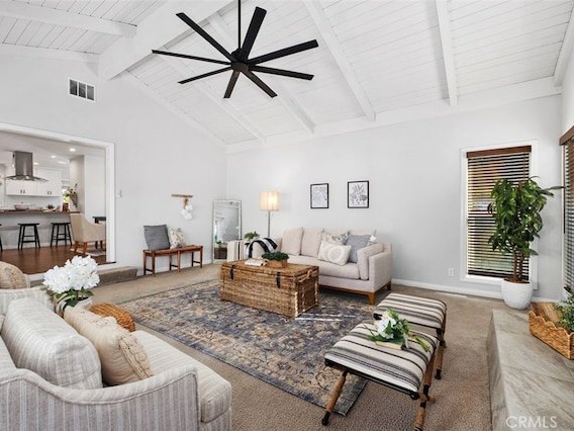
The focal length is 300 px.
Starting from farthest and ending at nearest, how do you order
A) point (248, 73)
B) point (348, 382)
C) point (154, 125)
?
point (154, 125) > point (248, 73) > point (348, 382)

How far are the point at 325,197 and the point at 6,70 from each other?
17.1 ft

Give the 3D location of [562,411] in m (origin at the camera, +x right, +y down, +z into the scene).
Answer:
(1.20, 0.85, 1.36)

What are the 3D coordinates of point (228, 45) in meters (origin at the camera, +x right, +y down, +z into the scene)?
(-0.80, -2.32, 4.02)

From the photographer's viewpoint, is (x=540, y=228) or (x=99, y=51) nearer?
(x=540, y=228)

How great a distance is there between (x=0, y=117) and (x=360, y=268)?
5.28 metres

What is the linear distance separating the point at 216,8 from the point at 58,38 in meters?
2.57

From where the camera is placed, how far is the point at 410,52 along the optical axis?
3841 millimetres

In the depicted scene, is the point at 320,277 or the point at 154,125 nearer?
the point at 320,277

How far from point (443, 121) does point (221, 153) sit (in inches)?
184

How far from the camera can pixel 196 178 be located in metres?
6.53

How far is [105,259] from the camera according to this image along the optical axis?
5754 millimetres

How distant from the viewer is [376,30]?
11.8 ft

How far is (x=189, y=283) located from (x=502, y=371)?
13.8 feet

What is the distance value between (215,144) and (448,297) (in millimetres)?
5551

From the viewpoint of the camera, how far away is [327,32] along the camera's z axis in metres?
3.60

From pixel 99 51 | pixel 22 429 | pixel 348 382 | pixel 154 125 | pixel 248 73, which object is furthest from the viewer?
pixel 154 125

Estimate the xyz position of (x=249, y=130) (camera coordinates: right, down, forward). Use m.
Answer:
(-0.81, -1.79, 6.21)

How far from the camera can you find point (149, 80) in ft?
17.7

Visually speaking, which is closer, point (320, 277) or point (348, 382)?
point (348, 382)

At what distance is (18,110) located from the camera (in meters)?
4.05

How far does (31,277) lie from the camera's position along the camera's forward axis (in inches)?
171

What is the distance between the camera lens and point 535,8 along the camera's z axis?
3.09 metres
